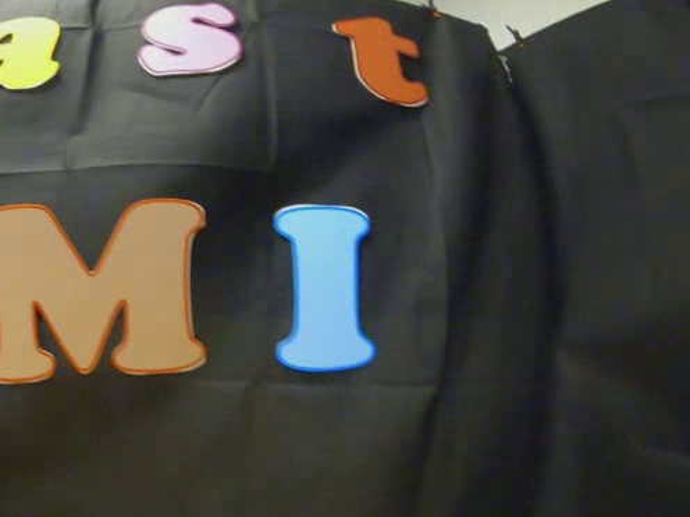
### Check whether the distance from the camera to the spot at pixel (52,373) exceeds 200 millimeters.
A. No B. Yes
B

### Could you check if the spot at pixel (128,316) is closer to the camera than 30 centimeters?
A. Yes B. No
B

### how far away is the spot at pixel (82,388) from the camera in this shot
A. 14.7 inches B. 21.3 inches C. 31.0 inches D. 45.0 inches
B

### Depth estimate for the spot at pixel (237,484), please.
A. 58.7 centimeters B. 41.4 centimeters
A

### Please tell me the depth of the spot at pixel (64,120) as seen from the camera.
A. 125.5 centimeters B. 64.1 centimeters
B

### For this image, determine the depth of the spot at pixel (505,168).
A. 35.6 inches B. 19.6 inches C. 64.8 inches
A

